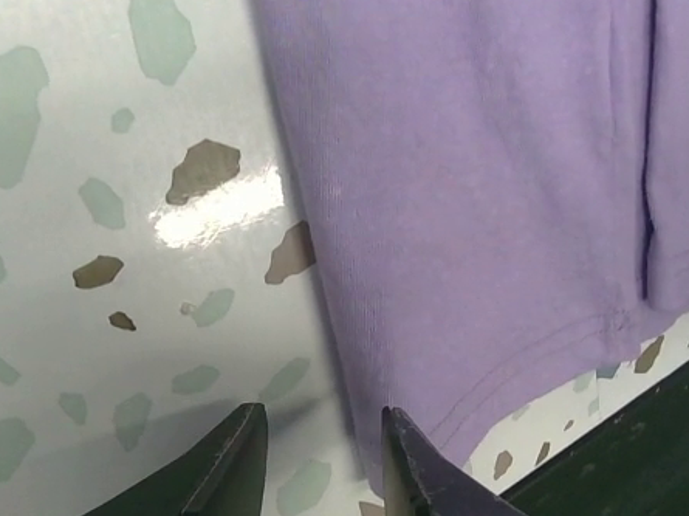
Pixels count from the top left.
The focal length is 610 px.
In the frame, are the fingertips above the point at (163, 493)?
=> yes
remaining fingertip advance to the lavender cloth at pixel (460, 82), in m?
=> 0.073 meters
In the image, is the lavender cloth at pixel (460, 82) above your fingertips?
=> yes
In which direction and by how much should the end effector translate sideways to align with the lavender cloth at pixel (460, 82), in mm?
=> 37 millimeters to the right
